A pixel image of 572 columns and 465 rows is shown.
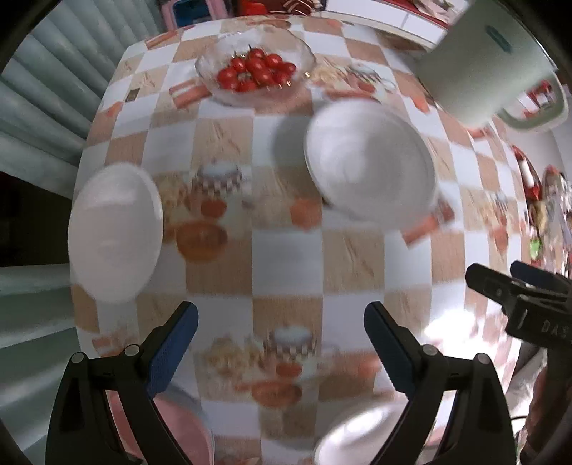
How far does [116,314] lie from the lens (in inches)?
8.05

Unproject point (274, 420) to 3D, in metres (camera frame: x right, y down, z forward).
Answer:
(-0.007, 0.208, 0.199)

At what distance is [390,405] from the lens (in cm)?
20.2

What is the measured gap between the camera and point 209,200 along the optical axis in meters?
0.218

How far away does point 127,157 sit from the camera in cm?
21.9

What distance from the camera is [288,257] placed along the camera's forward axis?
21.5cm

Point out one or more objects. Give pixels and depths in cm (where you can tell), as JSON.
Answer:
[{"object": "pink oval plate", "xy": [171, 429]}, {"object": "pale green mug", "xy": [489, 62]}, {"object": "white shallow foam bowl", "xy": [361, 435]}, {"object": "checked orange-and-white printed oilcloth", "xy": [286, 250], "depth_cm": 21.6}]

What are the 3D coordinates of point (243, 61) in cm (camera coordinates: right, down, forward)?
(-4.7, -23.4, 20.7)

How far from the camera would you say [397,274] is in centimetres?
21.6

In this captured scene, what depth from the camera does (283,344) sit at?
0.685 feet

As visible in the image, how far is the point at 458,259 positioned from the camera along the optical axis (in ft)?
0.715

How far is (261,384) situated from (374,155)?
0.289 metres

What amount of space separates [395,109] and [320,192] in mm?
181

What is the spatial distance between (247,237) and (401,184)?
0.185m

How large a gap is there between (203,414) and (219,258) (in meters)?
0.193
